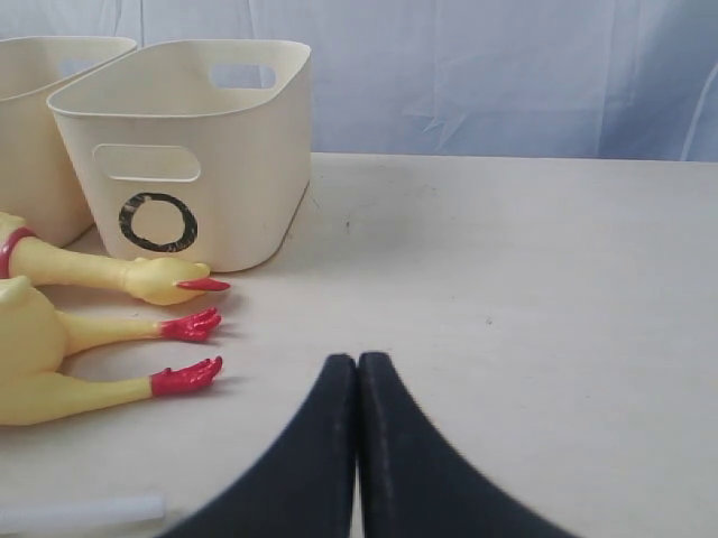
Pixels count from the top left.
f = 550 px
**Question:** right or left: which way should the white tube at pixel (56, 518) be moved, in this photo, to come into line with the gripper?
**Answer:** Right.

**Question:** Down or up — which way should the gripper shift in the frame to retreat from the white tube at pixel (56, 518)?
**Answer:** Up.

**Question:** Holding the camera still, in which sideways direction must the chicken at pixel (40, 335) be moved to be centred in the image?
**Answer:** Right.

